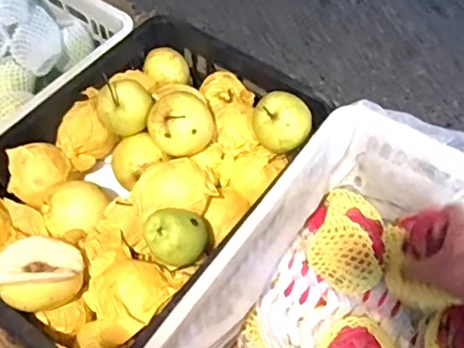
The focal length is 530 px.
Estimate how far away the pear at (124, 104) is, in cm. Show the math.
Edges: (124, 78), (124, 138)
Real size ≈ 8.0 cm
Size in pixels = 138 - 78 = 60 px
Depth = focal length * real size / size in pixels = 530 * 8.0 / 60 = 70.7 cm
